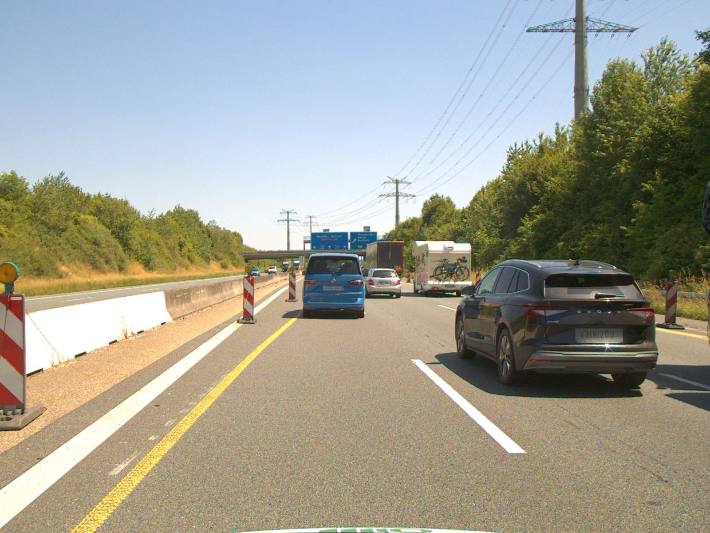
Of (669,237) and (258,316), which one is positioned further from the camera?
(669,237)

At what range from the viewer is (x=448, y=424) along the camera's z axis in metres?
7.11

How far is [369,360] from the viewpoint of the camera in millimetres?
11600

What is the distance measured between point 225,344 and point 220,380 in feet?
14.0

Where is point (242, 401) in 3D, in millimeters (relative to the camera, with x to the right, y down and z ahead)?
(-1272, 1446, 8040)

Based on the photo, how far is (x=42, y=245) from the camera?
245 ft

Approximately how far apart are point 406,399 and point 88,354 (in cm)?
649

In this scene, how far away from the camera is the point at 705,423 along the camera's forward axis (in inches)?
284

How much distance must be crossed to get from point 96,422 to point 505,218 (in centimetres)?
6432

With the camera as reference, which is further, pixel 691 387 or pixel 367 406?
pixel 691 387

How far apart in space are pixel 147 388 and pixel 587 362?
17.3 feet

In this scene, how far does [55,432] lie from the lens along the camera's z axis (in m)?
6.50

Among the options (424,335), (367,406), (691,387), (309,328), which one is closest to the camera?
(367,406)

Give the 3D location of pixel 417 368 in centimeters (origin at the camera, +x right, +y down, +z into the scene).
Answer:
(95, 148, 1094)

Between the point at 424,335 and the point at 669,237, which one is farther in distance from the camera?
the point at 669,237

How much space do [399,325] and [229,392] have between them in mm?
10506

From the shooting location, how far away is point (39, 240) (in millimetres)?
74568

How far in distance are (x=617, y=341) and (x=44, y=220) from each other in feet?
255

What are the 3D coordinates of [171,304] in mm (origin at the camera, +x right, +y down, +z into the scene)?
(-5238, 1045, 20362)

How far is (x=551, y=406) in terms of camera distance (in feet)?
26.2

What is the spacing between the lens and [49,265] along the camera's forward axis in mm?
64923

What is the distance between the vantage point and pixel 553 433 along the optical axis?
681 centimetres

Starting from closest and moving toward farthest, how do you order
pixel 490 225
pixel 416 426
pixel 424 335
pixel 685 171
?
pixel 416 426
pixel 424 335
pixel 685 171
pixel 490 225
